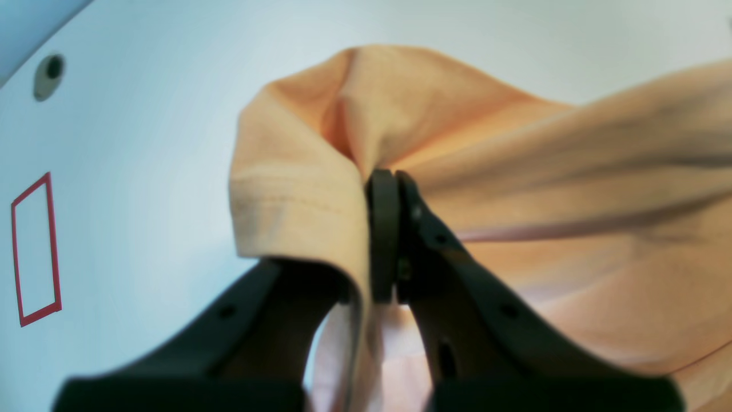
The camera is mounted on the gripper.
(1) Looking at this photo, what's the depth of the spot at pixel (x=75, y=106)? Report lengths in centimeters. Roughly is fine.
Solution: Around 40cm
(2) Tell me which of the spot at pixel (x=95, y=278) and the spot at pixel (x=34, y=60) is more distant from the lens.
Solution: The spot at pixel (x=34, y=60)
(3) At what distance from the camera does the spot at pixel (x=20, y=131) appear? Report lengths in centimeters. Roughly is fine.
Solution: Around 43cm
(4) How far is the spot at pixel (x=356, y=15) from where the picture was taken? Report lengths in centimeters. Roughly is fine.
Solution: Around 29cm
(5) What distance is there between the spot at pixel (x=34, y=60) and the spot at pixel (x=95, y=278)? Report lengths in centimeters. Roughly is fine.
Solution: Around 39cm
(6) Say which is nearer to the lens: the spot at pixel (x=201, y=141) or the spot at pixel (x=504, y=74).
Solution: The spot at pixel (x=504, y=74)
